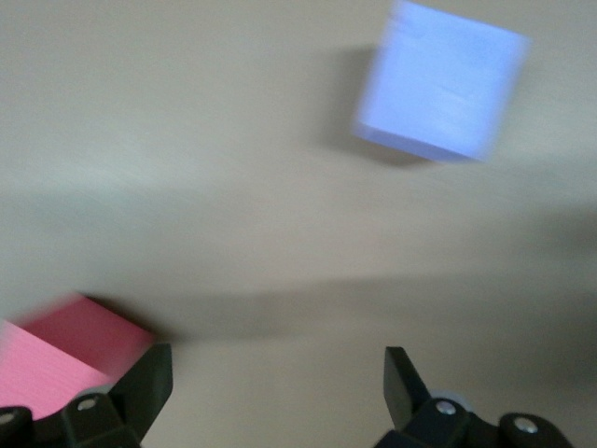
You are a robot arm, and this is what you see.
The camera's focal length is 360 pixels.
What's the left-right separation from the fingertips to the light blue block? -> 0.078 m right
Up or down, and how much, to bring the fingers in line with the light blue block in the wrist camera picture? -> 0.131 m up
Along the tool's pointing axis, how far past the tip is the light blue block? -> around 0.023 m
